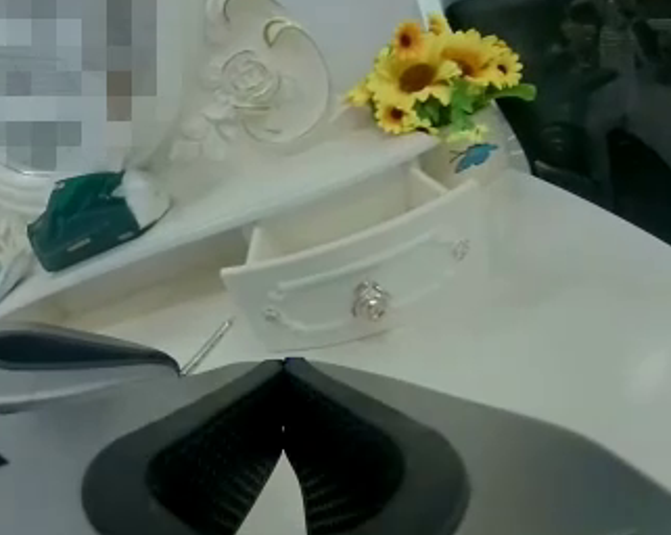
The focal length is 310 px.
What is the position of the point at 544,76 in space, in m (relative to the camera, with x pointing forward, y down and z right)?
(0.373, -0.258, 0.315)

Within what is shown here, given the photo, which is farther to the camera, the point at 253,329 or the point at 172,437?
the point at 253,329

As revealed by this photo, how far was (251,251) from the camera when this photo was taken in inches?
8.69

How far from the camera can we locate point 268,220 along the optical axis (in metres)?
0.257

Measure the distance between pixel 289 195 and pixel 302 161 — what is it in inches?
3.47

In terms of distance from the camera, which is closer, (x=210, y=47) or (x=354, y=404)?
(x=354, y=404)

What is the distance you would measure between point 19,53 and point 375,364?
22.14 inches

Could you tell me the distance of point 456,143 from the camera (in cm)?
24.3

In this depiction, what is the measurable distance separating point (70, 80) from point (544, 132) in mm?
762

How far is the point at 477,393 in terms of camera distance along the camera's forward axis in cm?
16.4

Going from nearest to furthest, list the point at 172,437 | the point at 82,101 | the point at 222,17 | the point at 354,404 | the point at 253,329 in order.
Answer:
the point at 172,437 < the point at 354,404 < the point at 253,329 < the point at 222,17 < the point at 82,101

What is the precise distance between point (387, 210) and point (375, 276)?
0.111m

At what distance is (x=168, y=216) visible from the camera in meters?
0.322

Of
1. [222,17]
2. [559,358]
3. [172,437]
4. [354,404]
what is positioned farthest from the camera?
[222,17]

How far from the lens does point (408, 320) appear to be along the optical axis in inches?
8.33

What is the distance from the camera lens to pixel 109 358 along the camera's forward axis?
12.9 centimetres

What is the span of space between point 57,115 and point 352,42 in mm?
401

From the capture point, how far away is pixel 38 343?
0.376 ft

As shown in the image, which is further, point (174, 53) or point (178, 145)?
point (178, 145)

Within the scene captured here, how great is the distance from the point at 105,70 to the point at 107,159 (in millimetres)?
133

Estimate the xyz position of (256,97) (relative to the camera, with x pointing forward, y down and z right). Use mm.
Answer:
(292, -177, -80)

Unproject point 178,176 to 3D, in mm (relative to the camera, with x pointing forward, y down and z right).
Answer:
(341, -107, -189)

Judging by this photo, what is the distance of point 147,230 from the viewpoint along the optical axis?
0.297 m
